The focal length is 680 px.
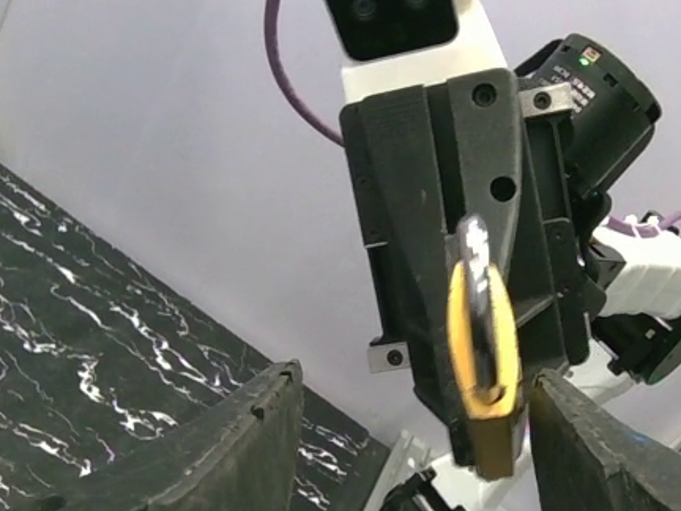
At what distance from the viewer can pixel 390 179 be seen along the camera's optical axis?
0.21 meters

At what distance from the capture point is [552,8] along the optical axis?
739 millimetres

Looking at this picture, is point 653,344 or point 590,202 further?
point 653,344

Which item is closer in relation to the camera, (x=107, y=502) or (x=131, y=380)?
(x=107, y=502)

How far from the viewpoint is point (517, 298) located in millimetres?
217

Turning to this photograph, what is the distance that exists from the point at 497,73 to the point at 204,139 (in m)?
0.73

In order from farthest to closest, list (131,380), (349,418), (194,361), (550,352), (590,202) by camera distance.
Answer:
1. (349,418)
2. (194,361)
3. (131,380)
4. (590,202)
5. (550,352)

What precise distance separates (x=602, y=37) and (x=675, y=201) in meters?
0.20

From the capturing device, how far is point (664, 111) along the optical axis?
0.73 metres

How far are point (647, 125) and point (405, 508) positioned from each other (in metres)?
0.42

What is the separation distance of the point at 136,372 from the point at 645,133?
608 mm

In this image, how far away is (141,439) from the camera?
67.8 cm

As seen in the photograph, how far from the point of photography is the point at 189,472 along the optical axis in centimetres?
8.7

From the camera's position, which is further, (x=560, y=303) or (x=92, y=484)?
(x=560, y=303)

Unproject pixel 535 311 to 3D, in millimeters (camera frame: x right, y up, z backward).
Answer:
(62, -18, -210)

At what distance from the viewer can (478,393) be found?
0.13 metres

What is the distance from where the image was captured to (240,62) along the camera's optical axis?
87.0 centimetres

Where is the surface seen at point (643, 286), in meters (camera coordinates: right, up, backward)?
(0.206, -0.021, -0.442)

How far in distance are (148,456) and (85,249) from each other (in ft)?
2.83

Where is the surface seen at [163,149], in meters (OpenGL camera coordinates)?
(-0.225, 0.136, -0.928)

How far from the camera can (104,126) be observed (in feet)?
3.11

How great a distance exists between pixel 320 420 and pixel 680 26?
617 mm

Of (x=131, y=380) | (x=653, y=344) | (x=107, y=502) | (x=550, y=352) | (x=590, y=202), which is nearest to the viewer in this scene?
(x=107, y=502)
